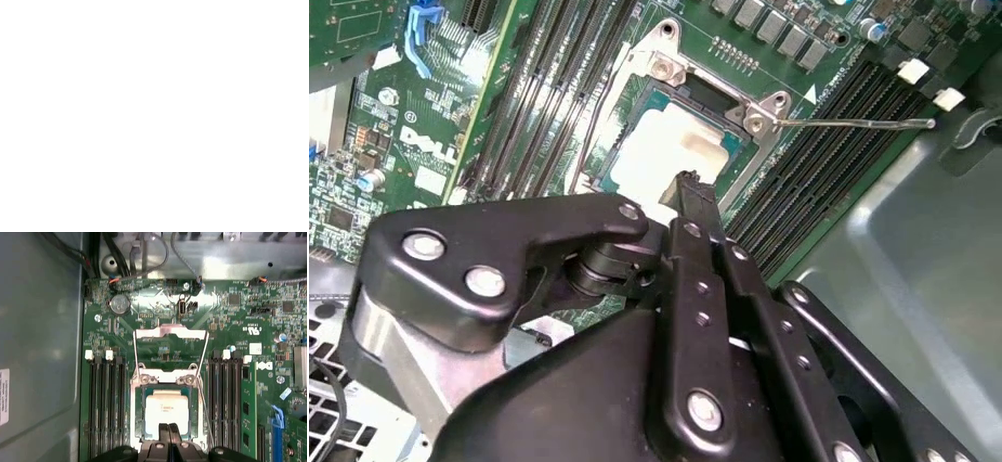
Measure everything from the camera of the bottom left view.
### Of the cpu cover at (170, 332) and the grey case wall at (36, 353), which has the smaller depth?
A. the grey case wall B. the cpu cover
A. the grey case wall

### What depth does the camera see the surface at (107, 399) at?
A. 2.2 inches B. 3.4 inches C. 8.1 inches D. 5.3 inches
C. 8.1 inches

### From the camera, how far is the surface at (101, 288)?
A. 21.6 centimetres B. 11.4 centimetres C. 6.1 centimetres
A. 21.6 centimetres

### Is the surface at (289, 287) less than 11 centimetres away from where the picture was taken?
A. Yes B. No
B. No

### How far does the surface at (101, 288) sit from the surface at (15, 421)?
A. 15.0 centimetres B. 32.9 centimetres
A. 15.0 centimetres

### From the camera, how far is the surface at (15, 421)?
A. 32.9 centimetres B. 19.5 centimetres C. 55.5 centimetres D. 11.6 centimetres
D. 11.6 centimetres

